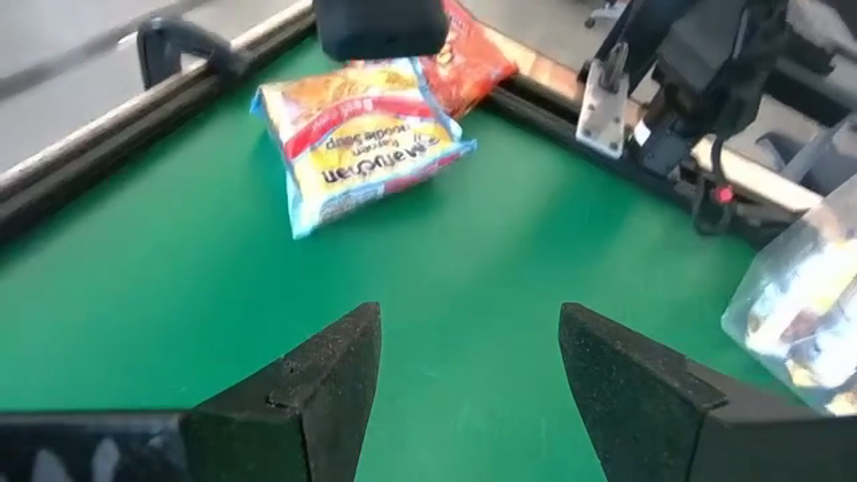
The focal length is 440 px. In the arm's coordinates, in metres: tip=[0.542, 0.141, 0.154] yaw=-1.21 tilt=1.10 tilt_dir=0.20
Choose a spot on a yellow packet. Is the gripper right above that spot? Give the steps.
Yellow packet: pixel (358, 134)
Going straight down, the gripper lands at: (368, 468)
Error right in the picture ≈ -0.035 m
Error up in the picture ≈ 0.204 m
Picture right, in the arm's axes = (cos(yaw), sin(yaw)) = (cos(-1.21), sin(-1.21)) = (0.353, -0.936)
Picture up, in the arm's axes = (-sin(yaw), cos(yaw)) = (0.936, 0.353)
Move = error right × picture right + error up × picture up = -0.035 × (0.353, -0.936) + 0.204 × (0.936, 0.353) = (0.179, 0.105) m
Goal = tip + move = (0.542, 0.141) + (0.179, 0.105) = (0.721, 0.246) m
Distance to move = √(0.179² + 0.105²) = 0.208 m
Lined up (within 0.02 m)? 0.208 ≥ 0.02, so no
